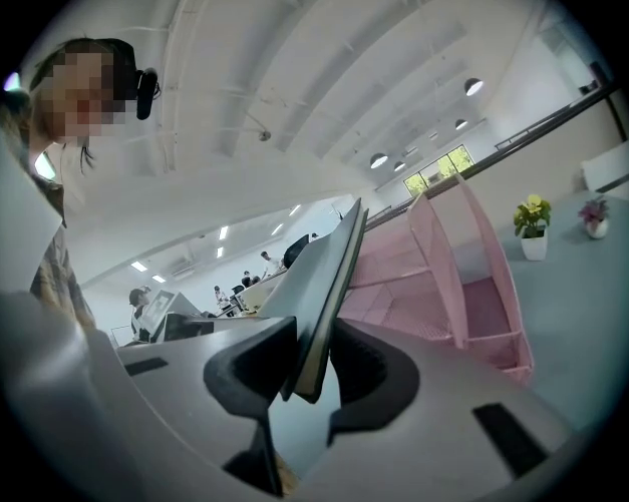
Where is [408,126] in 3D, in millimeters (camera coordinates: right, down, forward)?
(2980, -3878, 3439)

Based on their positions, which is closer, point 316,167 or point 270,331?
point 270,331

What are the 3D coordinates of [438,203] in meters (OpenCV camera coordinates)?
(0.507, -0.188, 0.498)

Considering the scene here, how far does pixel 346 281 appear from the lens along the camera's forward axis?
0.109 m

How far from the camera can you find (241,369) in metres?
0.055

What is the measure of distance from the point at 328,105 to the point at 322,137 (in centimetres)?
98.8

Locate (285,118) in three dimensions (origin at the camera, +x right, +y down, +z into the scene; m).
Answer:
(-0.604, -2.751, 2.488)

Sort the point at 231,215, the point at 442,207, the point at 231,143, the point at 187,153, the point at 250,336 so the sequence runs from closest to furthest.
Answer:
the point at 250,336 → the point at 442,207 → the point at 187,153 → the point at 231,143 → the point at 231,215

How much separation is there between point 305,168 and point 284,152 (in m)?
0.781

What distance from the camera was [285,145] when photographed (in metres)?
3.261

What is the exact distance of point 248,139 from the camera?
2524 mm

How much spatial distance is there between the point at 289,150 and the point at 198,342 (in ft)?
14.518

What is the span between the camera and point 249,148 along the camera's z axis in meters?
2.772

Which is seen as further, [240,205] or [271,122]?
[240,205]

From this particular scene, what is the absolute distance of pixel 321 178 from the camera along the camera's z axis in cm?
450.3

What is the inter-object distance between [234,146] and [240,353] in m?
3.664

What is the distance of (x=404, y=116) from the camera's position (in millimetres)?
3046

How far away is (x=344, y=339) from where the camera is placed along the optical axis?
0.284 feet

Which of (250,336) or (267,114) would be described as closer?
(250,336)

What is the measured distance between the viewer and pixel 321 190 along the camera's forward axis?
15.373 feet

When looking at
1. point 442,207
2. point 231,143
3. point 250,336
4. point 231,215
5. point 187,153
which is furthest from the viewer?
point 231,215

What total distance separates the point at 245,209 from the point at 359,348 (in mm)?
3946

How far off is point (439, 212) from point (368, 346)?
68.5cm
